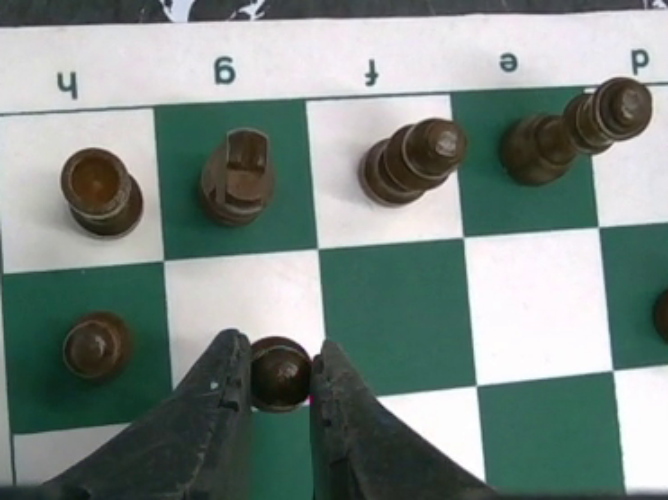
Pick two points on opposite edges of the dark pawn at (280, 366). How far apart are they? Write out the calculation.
True size ~ 1.4 cm
Edges: (280, 337), (280, 410)
Size in the image = 410 - 337 = 73 px
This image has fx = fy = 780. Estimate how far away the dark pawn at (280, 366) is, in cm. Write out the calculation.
Distance from the camera = focal length * true size / size in the image = 780 * 1.4 / 73 = 15.0 cm
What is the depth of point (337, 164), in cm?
19.1
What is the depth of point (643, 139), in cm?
20.3
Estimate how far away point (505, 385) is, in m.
0.19
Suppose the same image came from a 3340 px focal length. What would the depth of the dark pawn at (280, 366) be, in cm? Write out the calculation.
Distance from the camera = focal length * true size / size in the image = 3340 * 1.4 / 73 = 64.1 cm
